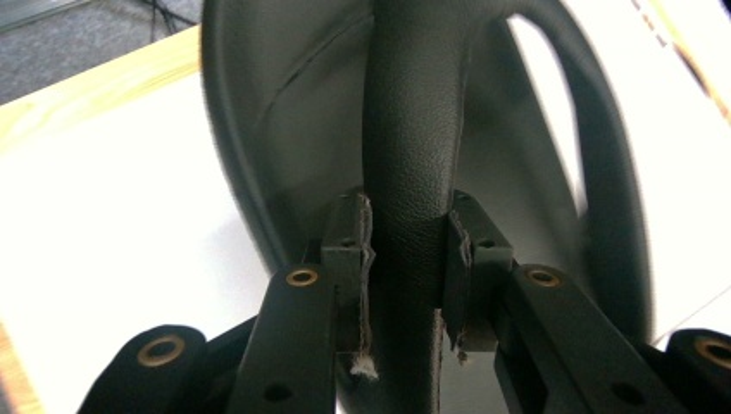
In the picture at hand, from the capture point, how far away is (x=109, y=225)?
0.334m

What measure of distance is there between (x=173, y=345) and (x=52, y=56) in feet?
4.262

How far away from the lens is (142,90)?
0.367 m

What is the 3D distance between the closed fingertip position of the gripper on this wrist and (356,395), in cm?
4.8

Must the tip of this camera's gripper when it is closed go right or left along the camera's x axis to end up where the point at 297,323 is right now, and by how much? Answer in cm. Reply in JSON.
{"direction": "left", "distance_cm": 2.1}

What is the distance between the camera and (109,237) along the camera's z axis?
33.2 cm

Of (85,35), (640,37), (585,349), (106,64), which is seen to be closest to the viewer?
(585,349)

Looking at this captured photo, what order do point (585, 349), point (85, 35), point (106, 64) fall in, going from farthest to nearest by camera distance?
1. point (85, 35)
2. point (106, 64)
3. point (585, 349)

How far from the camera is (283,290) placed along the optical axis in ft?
0.233

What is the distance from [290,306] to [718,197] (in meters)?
0.517

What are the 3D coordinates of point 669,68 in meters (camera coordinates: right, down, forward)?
(0.345, -0.158, 0.421)

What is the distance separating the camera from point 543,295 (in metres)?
0.070

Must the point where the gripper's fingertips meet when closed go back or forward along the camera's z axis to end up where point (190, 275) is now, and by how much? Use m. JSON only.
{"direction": "forward", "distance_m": 0.221}

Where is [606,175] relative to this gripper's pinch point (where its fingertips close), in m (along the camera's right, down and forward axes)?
(0.174, -0.032, 0.171)

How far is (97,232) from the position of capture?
33.2cm

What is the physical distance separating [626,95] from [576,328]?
1.484 feet

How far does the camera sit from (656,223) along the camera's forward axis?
388mm

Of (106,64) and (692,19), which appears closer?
(106,64)

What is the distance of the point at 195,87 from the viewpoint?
1.179ft

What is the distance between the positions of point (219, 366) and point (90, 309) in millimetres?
338

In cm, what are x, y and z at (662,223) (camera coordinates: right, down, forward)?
(31.2, 1.7, 38.9)

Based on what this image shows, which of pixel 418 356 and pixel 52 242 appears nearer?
pixel 418 356

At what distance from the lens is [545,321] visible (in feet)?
0.206

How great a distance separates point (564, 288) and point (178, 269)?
33.6 cm

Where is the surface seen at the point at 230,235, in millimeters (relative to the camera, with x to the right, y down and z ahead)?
(-124, 26, 343)

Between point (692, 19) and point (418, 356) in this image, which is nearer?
point (418, 356)

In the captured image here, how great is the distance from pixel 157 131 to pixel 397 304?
0.337m
